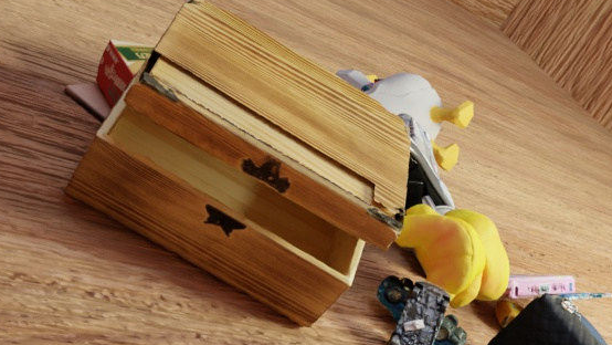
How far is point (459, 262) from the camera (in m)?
1.17
